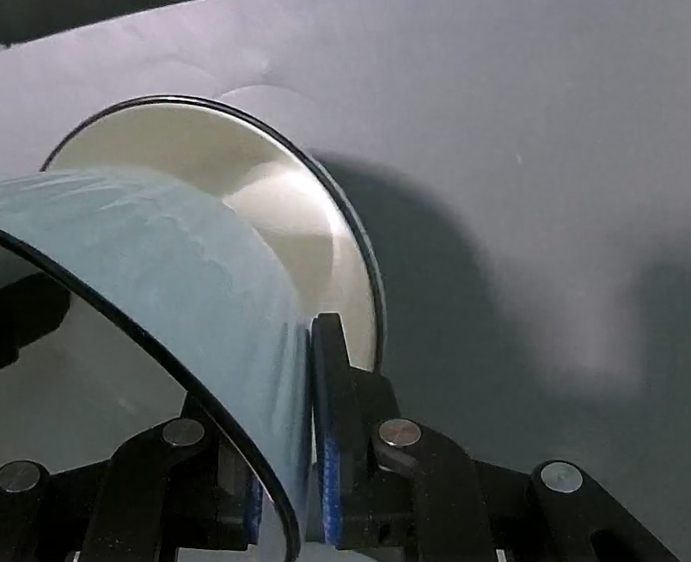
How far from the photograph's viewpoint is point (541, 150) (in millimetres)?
160

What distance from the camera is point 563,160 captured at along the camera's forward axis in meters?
0.159

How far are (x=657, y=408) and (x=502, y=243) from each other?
94mm

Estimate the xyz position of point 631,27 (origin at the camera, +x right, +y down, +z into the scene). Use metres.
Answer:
(0.098, -0.078, 0.143)

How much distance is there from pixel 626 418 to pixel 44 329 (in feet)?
0.657

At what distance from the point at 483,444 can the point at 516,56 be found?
5.43 inches

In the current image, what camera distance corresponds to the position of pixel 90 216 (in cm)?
8.5

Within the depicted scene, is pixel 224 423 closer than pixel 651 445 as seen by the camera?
Yes

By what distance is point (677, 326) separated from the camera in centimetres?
16.7

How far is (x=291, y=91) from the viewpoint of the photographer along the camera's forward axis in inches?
6.66

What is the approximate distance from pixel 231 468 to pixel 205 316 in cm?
2.7

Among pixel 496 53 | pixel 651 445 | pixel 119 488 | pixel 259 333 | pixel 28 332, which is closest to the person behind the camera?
pixel 119 488

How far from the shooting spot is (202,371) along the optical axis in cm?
7.9

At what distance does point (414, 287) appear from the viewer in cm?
18.0

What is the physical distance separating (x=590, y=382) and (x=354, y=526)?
0.134m

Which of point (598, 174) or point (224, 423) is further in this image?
point (598, 174)

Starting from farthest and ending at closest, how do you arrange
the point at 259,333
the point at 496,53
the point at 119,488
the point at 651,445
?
1. the point at 651,445
2. the point at 496,53
3. the point at 259,333
4. the point at 119,488

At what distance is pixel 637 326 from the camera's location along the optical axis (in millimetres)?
169

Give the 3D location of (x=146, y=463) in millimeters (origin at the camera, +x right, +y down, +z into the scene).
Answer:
(-31, 30, 78)

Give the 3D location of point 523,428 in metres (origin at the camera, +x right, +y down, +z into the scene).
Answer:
(0.067, 0.057, 0.187)

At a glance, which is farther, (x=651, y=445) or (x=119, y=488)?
(x=651, y=445)

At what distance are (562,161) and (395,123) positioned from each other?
57mm

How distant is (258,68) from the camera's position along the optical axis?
0.553 ft
